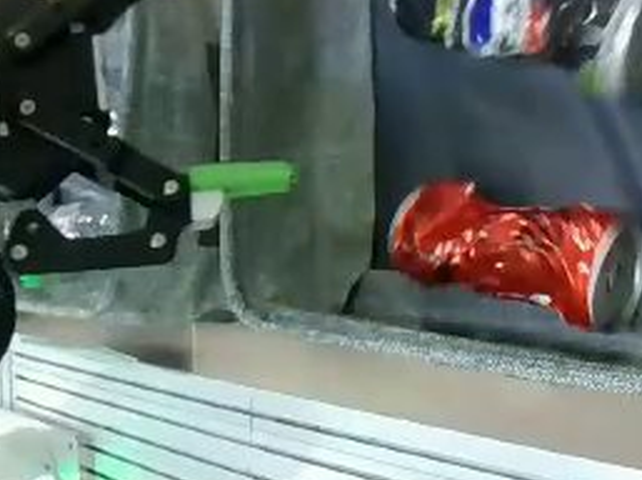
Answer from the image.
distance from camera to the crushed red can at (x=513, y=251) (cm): 41.0
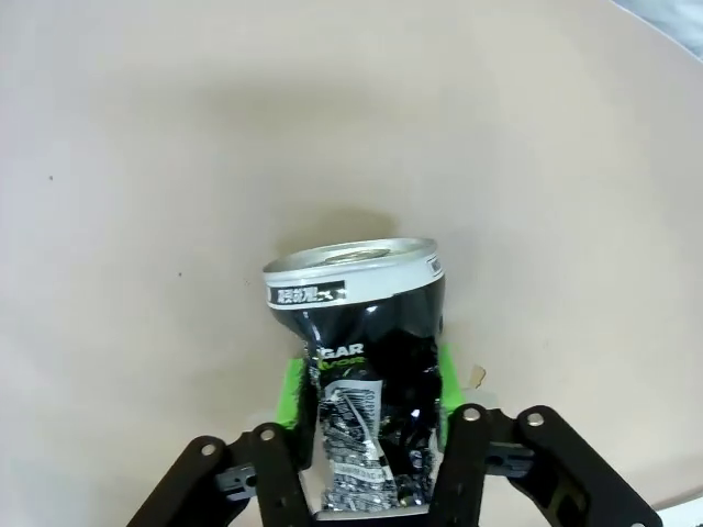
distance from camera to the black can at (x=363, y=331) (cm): 10.5
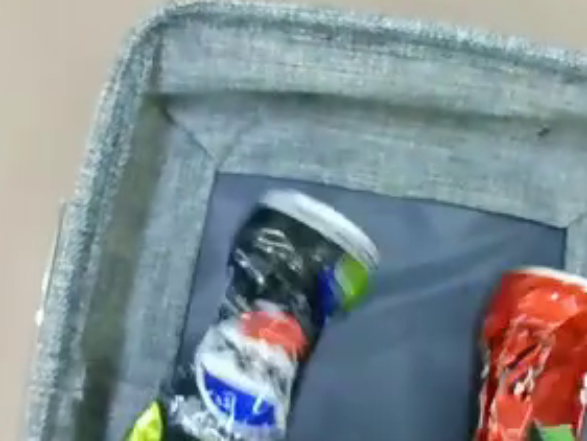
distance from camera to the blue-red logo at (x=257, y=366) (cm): 27.0
